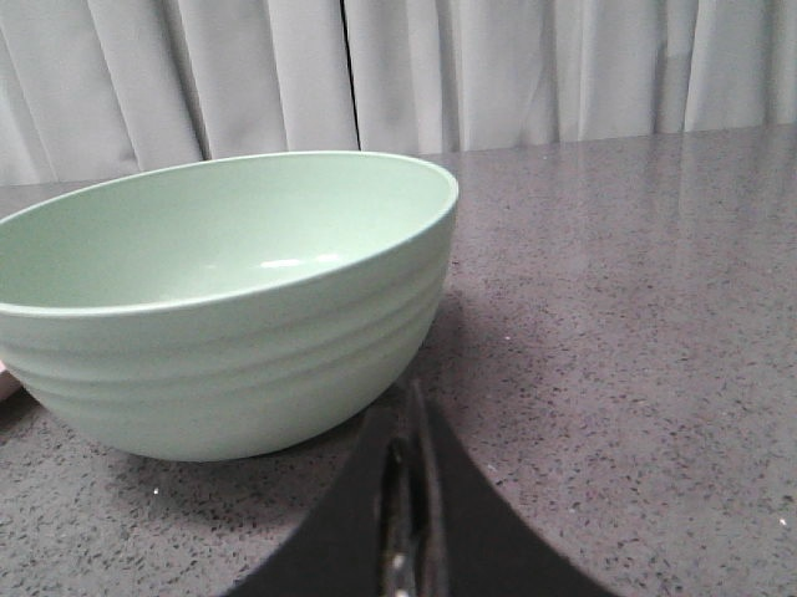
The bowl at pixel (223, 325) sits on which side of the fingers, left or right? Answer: left
